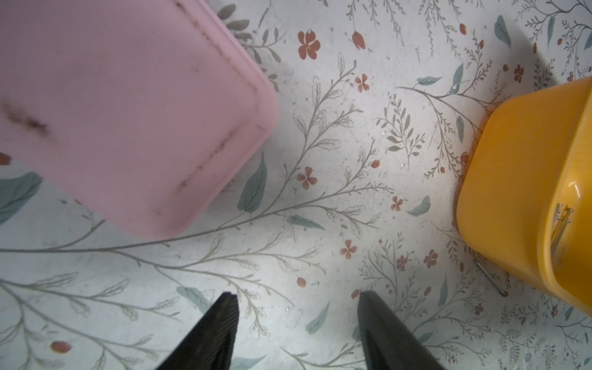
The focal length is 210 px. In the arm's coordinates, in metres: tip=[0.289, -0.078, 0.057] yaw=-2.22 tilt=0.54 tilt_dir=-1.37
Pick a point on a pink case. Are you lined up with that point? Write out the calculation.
Pink case: at (138, 102)
Spot straight below the gripper: (270, 261)
Error right in the picture ≈ -0.059 m
Error up in the picture ≈ 0.082 m
Picture right, in the arm's axes = (cos(yaw), sin(yaw)) = (cos(-2.22), sin(-2.22)) = (-0.605, -0.797)
Picture up, in the arm's axes = (-sin(yaw), cos(yaw)) = (0.797, -0.605)
Move = error right · picture right + error up · picture up = -0.059 · (-0.605, -0.797) + 0.082 · (0.797, -0.605) = (0.101, -0.003) m
Goal = tip + move = (0.289, -0.078) + (0.101, -0.003) = (0.390, -0.081) m
Distance to move = √(0.101² + (-0.003)²) = 0.101 m
Lined up (within 0.02 m)? 0.101 ≥ 0.02, so no
